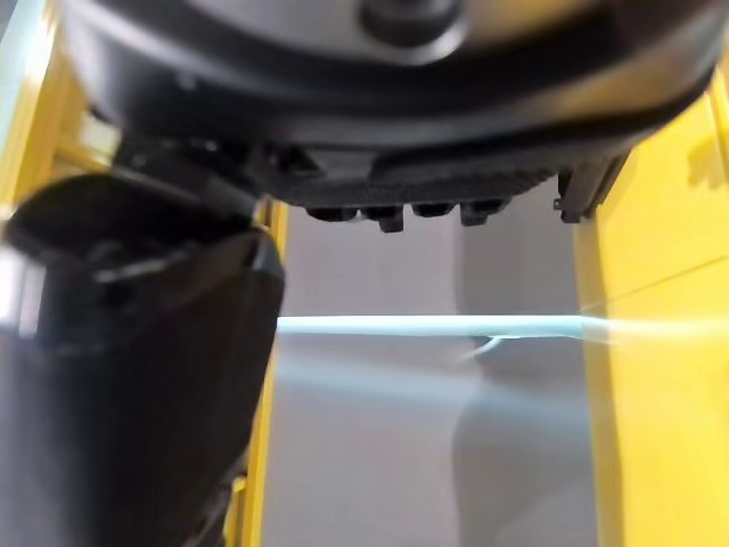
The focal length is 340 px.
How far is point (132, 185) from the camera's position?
61mm

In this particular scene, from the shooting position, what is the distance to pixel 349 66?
46mm

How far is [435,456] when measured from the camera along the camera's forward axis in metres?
0.84

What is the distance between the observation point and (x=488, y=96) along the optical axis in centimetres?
4.8

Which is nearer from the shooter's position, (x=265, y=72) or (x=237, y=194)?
(x=265, y=72)

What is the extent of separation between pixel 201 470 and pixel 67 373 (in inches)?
1.37

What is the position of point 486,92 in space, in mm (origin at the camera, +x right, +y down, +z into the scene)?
(16, -26, 48)

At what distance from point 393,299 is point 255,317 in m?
0.83

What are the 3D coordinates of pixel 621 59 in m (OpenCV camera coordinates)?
(0.033, -0.029, 0.045)

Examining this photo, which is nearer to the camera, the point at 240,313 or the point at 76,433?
the point at 76,433

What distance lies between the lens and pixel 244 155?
0.06 meters

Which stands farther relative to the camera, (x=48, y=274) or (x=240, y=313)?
(x=240, y=313)

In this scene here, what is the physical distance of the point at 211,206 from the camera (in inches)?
2.53

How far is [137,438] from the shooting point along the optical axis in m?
0.06

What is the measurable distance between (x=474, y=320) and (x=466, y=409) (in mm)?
215

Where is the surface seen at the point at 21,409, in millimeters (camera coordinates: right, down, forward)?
(-50, 18, 47)

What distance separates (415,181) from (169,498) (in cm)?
7.5

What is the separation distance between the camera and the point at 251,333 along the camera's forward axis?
75 millimetres

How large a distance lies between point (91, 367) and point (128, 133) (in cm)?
3.6

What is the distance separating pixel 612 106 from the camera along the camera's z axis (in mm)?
49
